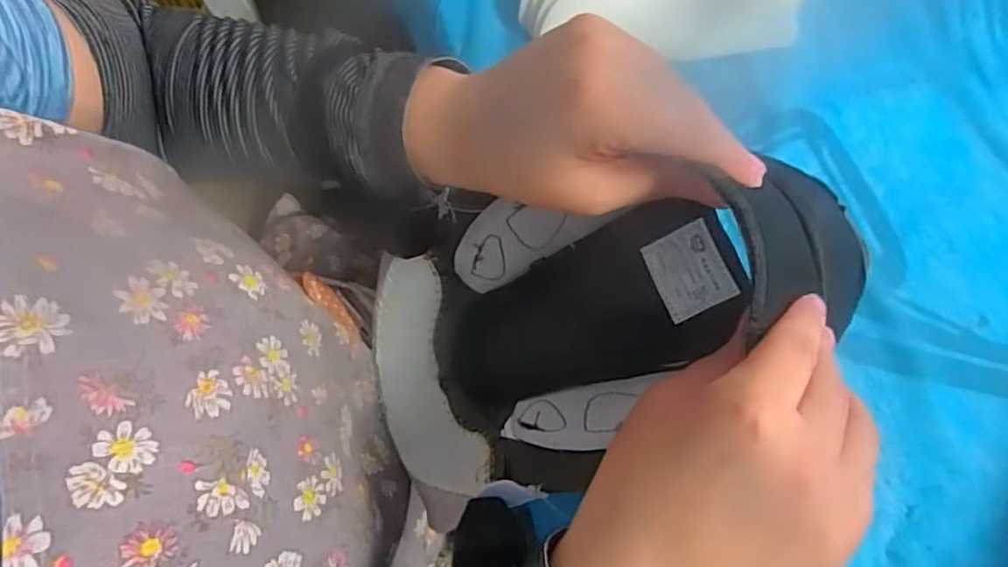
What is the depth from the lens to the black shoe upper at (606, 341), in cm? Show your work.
Edge pixels: (389, 431), (841, 205)
Physical size parallel to the image plane ≈ 28.7 cm
Apparent size = √((841 - 389)² + (431 - 205)²) = 505 px
Focal length ≈ 640 px
Depth = focal length × physical size / apparent size = 640 × 28.7 / 505 = 36.4 cm
